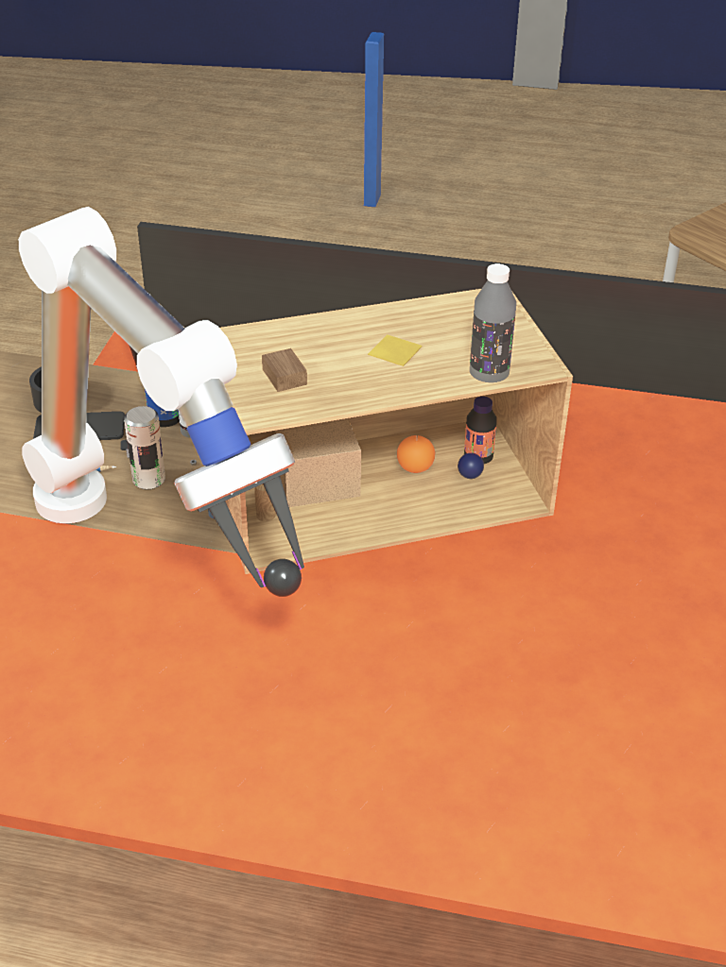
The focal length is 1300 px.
> Could you check which is nearer to the camera, the bottle seen at (492, 328) or the ball seen at (471, 466)? Reply in plain English.
When the bottle seen at (492, 328) and the ball seen at (471, 466) are compared by distance to the camera, the closer is the bottle.
> distance from camera to the cylinder seen at (263, 504)? Reply in plain English.
Measured from the camera, the cylinder seen at (263, 504) is 2.00 m away.
> How far is the point at (504, 25) from where the picture was taken? Reply in plain English.
The camera is separated from the point at (504, 25) by 4.96 m.
> Quick one: depth of the point at (28, 466)? Reply in plain English.
The camera is separated from the point at (28, 466) by 2.00 m.
> Which sits in front relative to the camera, the point at (286, 866) or the point at (294, 431)? Reply in plain English.
Looking at the point at (286, 866) and the point at (294, 431), the camera sits closer to the point at (286, 866).
> So how far away from us is the point at (70, 474) in this picture? Reply in plain English.
From the lens, the point at (70, 474) is about 1.98 m away.
> Which one is more distant from the lens: the point at (499, 714) or the point at (104, 485)? Reply in plain English.
Of the point at (499, 714) and the point at (104, 485), the one farther from the camera is the point at (104, 485).
